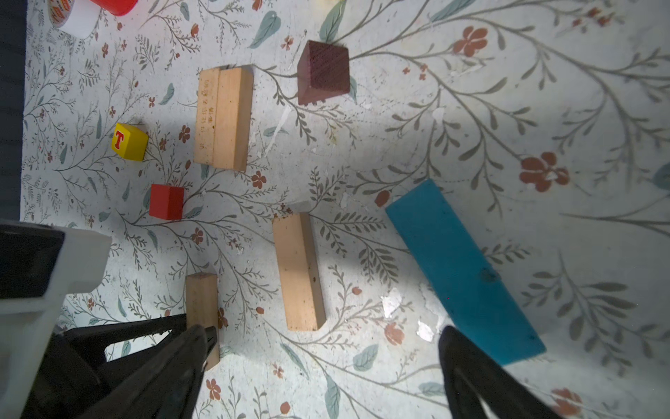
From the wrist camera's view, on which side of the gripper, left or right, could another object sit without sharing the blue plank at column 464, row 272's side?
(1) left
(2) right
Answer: 1
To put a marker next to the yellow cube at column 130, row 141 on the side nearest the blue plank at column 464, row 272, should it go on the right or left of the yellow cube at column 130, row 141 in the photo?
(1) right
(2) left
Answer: 1
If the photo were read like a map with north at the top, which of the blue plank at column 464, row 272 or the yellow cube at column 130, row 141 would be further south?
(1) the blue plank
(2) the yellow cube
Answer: 1
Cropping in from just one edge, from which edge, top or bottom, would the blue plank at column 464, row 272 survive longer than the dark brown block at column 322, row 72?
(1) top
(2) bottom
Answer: 1
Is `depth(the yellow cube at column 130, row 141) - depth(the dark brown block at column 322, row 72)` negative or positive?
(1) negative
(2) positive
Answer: 2
